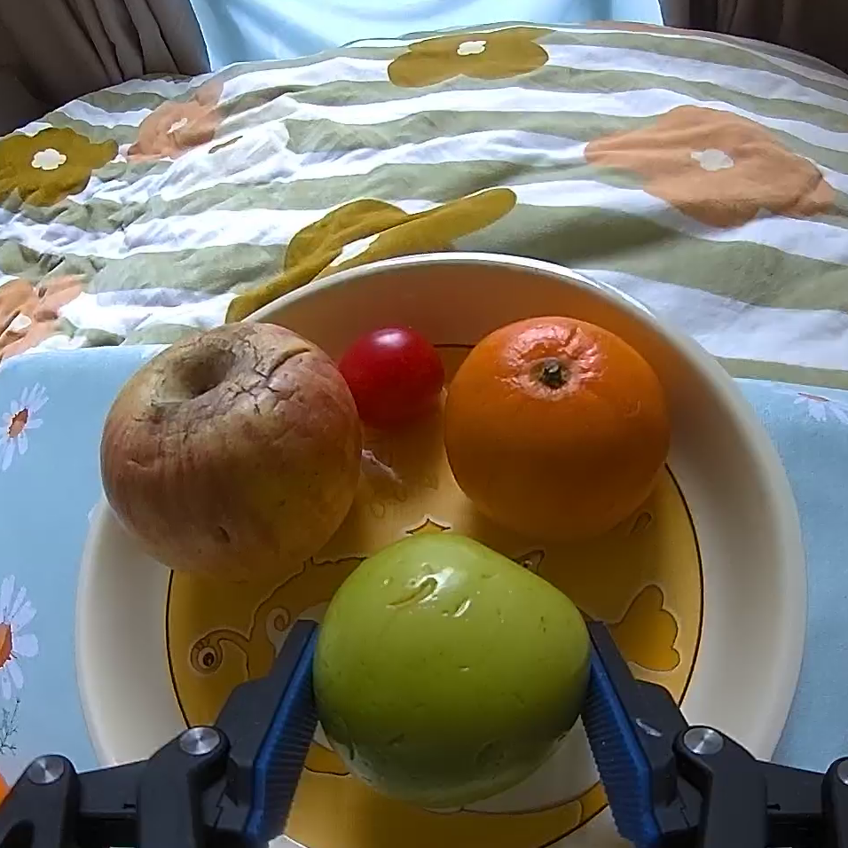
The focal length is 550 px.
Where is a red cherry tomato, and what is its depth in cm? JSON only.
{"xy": [391, 375], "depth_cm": 15.6}
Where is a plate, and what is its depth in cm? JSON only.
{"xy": [755, 459], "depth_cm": 11.7}
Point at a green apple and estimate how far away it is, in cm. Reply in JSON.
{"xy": [451, 671], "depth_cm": 8.8}
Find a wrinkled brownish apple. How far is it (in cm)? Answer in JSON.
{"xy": [231, 451], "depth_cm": 10.8}
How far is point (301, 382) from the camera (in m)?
0.12
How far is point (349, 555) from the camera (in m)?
0.16
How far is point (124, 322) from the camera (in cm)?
57.1
